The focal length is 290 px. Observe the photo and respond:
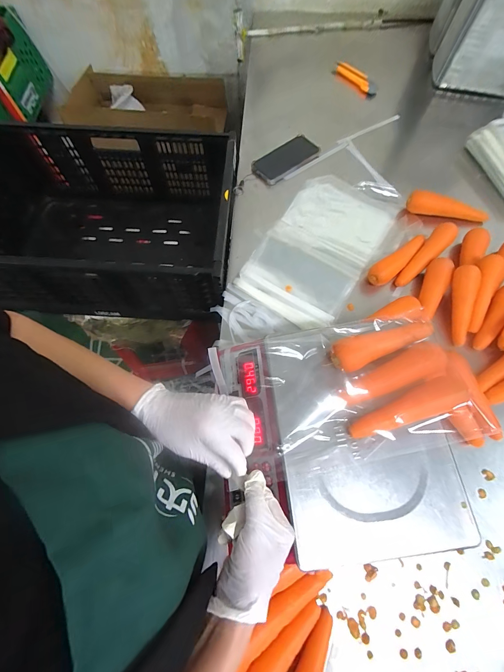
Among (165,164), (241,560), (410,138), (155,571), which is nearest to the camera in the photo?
(155,571)

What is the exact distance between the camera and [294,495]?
0.365 meters

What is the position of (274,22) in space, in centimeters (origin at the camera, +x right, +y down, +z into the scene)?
(7.3, -101.3, 93.1)

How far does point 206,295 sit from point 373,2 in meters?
1.098

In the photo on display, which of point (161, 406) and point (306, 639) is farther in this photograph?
point (306, 639)

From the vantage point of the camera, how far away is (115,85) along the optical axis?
1.137m

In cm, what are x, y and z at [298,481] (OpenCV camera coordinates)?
(5.9, 18.4, 37.0)

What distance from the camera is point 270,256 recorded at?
0.595m

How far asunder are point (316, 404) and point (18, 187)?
0.993 meters

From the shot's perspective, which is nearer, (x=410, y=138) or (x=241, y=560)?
(x=241, y=560)

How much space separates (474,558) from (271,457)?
33.9cm

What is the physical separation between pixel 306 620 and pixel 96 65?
71.90 inches

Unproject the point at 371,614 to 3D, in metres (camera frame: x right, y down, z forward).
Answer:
(0.164, 0.381, 0.403)

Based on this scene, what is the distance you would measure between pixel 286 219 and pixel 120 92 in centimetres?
103.9

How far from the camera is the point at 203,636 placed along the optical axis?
27.4 centimetres

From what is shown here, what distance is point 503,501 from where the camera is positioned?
460 mm

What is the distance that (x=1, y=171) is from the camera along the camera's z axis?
0.765 metres

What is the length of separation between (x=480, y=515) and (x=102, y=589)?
53.8 cm

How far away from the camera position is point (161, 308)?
2.287ft

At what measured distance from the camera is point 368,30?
90.0 centimetres

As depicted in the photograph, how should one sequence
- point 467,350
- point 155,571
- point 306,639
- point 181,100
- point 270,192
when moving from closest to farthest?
point 155,571 → point 306,639 → point 467,350 → point 270,192 → point 181,100

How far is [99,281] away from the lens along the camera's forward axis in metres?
0.592
